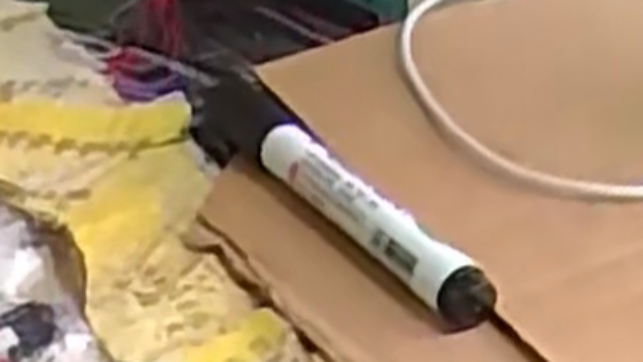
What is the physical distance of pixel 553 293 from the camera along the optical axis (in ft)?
1.114

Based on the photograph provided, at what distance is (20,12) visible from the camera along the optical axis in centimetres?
50.6

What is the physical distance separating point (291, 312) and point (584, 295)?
0.078 meters

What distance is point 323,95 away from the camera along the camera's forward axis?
480 millimetres

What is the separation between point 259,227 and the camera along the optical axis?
37.3 cm

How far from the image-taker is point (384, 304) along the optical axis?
338 mm

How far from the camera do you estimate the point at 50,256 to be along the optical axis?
0.384 meters

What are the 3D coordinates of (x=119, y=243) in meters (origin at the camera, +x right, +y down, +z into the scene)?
(-0.060, 0.019, 0.383)

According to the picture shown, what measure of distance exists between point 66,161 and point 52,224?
3.9 cm

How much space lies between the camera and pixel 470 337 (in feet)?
1.084

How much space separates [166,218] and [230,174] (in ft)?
0.082

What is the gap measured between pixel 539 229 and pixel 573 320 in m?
0.038

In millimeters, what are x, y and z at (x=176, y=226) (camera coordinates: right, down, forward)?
(-44, 14, 386)

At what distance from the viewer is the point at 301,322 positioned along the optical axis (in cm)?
33.8

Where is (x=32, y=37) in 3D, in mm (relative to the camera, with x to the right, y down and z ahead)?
(-108, -54, 489)

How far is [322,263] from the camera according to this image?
35.4cm

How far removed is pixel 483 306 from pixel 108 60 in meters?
0.212

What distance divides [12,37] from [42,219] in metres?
0.118
